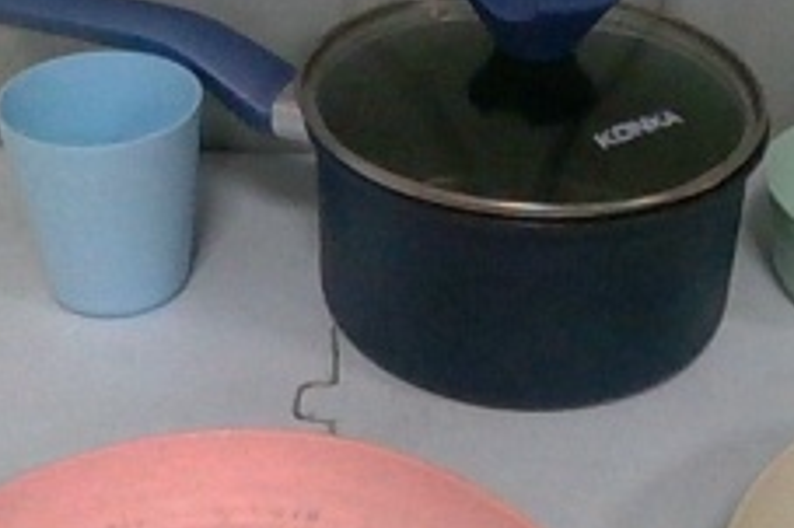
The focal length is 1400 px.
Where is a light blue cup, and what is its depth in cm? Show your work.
Pixel: (120, 201)
Edge pixels: (97, 54), (97, 316)
Size in pixels = 316 - 54 = 262 px
Physical size ≈ 10.3 cm
Distance from the camera = focal length × physical size / size in pixels = 1400 × 10.3 / 262 = 55.0 cm
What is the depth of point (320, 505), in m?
0.437
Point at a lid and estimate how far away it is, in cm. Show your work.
Pixel: (648, 113)
Edge pixels: (301, 93), (765, 122)
Size in pixels = √((765 - 301)² + (122 - 93)²) = 465 px
Physical size ≈ 16.7 cm
Distance from the camera = focal length × physical size / size in pixels = 1400 × 16.7 / 465 = 50.3 cm
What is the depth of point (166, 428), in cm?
49.5
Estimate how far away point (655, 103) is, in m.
0.498
